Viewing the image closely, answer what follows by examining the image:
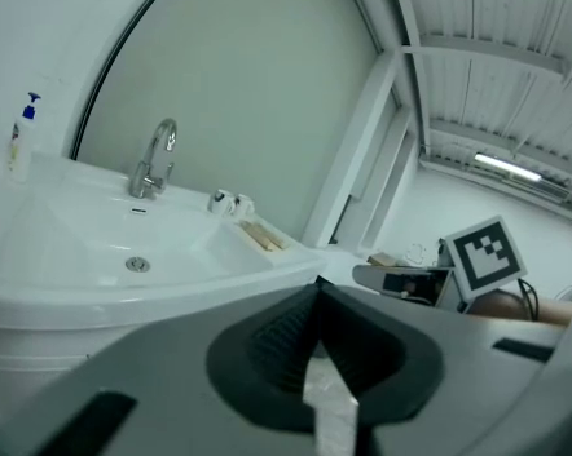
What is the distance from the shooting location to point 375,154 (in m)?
2.17

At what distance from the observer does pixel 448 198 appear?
128.18 inches

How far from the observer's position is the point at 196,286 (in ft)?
1.09

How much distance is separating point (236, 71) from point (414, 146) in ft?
10.74

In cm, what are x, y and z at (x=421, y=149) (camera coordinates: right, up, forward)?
(286.8, 161.7, 329.3)

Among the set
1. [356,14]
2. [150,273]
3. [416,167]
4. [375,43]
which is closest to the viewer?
[150,273]

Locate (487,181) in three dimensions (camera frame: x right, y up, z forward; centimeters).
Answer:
(400.1, 75.5, 259.5)

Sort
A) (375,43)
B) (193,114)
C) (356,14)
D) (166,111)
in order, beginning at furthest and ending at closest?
(375,43)
(356,14)
(193,114)
(166,111)

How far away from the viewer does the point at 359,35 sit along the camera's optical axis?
1018mm

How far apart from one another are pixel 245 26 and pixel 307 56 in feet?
1.47

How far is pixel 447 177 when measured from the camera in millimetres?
3243

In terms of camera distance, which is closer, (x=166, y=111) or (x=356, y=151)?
(x=166, y=111)

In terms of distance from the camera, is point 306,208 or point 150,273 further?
point 306,208

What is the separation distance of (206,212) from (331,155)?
1.15 meters

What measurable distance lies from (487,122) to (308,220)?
2.97 m

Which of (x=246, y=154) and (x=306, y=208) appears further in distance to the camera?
(x=306, y=208)

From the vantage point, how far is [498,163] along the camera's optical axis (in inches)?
72.98

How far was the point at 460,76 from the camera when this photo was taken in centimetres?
124.4

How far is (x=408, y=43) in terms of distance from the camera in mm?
1139

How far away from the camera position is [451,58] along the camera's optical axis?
1099mm

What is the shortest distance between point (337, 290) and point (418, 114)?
339.2cm

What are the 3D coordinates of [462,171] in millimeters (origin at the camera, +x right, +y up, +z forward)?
(3608, 1039, 2896)

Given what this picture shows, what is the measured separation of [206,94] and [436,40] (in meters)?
2.09
